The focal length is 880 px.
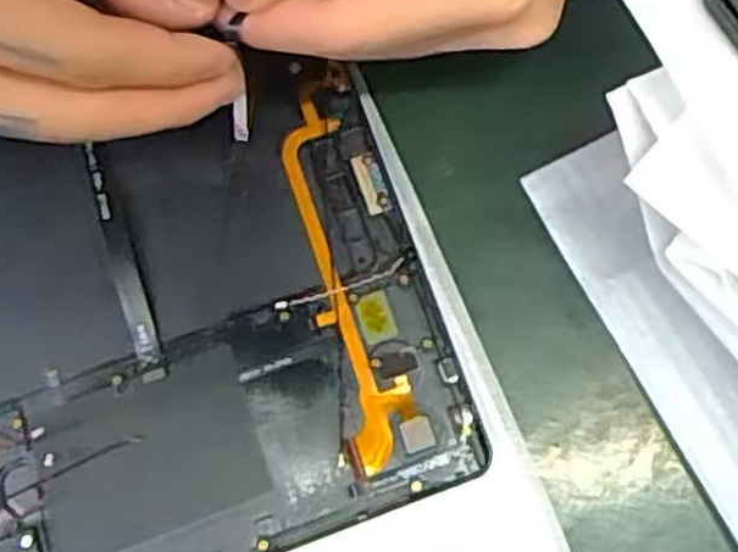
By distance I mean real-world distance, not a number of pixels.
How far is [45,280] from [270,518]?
10.1 cm

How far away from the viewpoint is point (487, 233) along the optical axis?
0.291 metres

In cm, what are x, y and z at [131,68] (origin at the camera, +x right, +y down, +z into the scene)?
(-6.2, -5.4, 22.5)

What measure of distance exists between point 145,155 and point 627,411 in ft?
0.561

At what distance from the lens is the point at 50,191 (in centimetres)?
28.9

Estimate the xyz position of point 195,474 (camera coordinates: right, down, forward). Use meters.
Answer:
(-0.051, 0.057, 0.273)

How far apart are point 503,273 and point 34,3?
0.532ft

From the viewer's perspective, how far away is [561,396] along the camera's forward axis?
0.278 meters

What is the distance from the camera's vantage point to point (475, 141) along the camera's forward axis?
29.5 cm

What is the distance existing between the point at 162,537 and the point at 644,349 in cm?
15.2

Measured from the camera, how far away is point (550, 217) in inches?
11.27

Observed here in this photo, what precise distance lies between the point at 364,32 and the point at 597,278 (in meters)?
0.111

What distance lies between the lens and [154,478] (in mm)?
273

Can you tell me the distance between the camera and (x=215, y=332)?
280mm

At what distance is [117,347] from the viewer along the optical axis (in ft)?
0.914

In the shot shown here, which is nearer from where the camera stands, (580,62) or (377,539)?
(377,539)

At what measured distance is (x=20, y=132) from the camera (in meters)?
0.225

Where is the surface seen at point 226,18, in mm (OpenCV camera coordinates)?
(-41, -74, 247)

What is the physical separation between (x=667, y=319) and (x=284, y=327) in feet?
0.383
